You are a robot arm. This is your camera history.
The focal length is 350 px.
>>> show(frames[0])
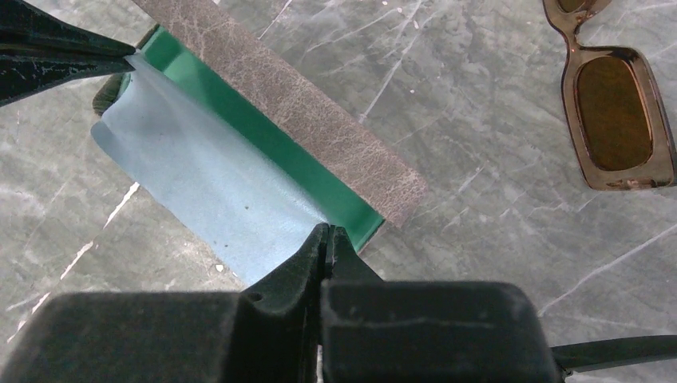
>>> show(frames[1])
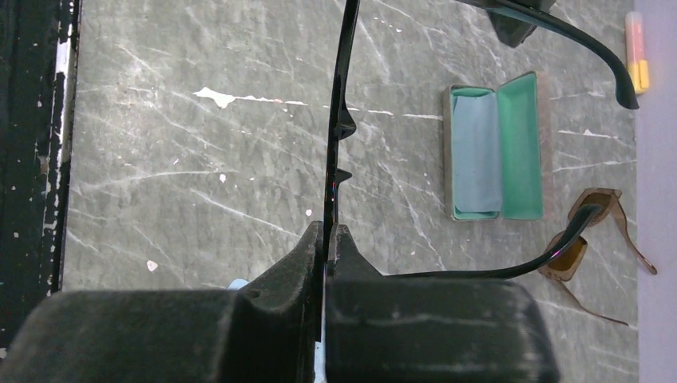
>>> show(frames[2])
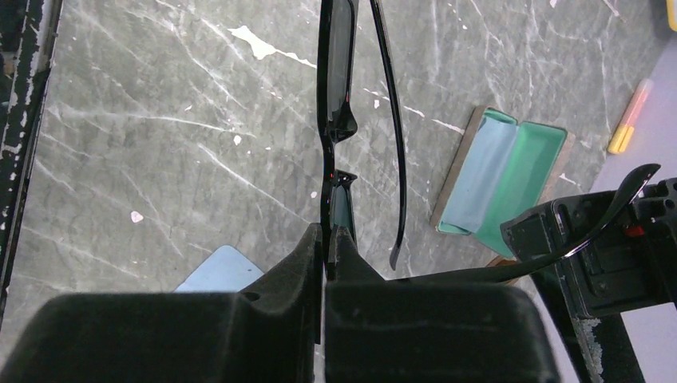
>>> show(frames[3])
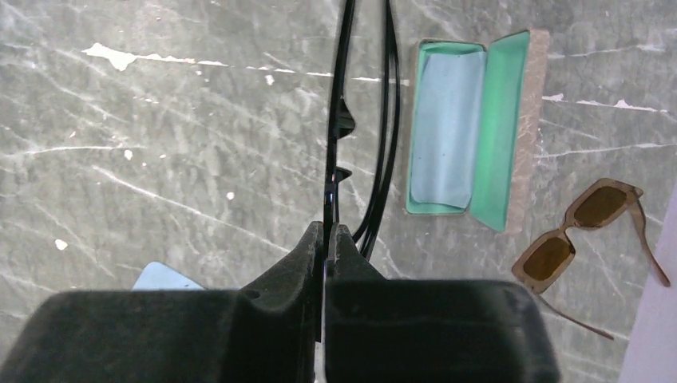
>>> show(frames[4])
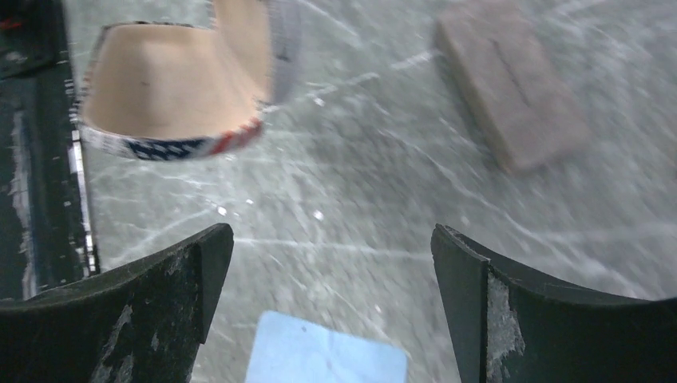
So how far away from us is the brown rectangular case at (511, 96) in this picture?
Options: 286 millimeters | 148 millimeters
286 millimeters
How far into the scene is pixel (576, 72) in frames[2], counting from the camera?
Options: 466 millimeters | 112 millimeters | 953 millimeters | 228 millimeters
466 millimeters
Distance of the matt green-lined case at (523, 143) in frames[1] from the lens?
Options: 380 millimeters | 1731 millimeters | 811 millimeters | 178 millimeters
380 millimeters
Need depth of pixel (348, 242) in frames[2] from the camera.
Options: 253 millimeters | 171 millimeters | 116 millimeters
116 millimeters
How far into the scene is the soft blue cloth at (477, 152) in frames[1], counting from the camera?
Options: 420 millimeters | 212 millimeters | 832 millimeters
420 millimeters
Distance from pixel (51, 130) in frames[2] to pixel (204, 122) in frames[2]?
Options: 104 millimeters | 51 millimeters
104 millimeters
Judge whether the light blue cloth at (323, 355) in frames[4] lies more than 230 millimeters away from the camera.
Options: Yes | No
Yes
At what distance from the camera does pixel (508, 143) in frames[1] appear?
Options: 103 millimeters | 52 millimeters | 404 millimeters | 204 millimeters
404 millimeters
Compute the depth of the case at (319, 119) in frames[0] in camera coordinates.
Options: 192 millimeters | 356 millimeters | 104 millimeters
104 millimeters
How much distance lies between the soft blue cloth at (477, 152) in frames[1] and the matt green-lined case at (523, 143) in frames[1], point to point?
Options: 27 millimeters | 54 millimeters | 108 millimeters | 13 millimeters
54 millimeters
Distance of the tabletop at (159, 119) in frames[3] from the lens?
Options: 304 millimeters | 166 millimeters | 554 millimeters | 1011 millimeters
304 millimeters
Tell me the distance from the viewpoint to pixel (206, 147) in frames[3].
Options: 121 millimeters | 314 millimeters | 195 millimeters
314 millimeters
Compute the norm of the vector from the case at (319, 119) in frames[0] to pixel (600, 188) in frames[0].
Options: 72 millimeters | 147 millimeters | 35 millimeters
147 millimeters
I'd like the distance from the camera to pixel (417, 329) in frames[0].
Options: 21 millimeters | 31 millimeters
31 millimeters
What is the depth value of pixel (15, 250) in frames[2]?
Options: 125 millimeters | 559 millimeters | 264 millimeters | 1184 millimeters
264 millimeters
